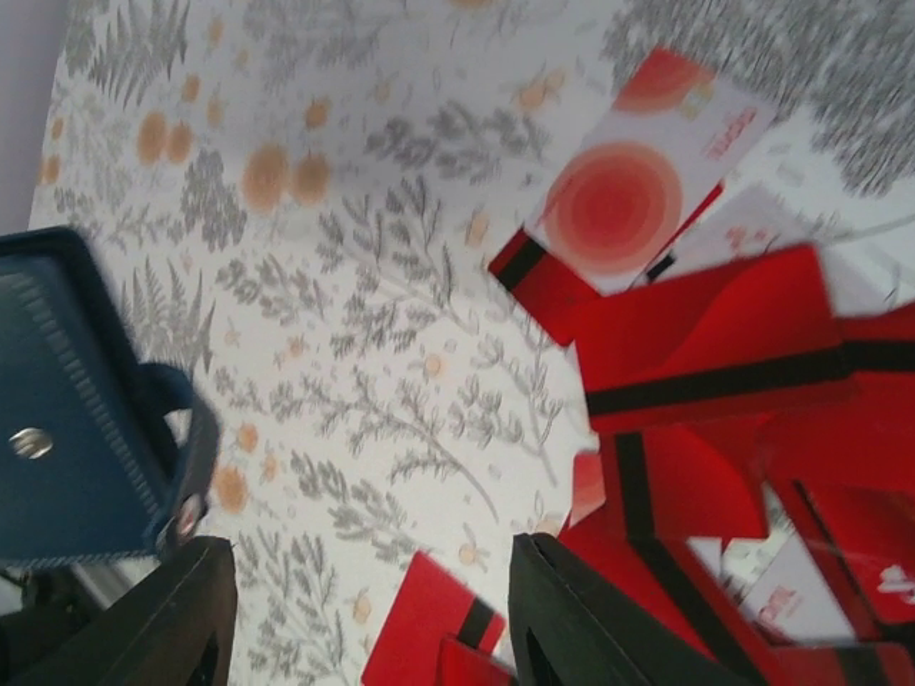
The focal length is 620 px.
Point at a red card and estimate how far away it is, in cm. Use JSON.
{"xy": [706, 346], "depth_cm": 22.0}
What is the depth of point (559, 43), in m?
0.263
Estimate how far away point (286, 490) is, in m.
0.362
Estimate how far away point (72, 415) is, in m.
0.153
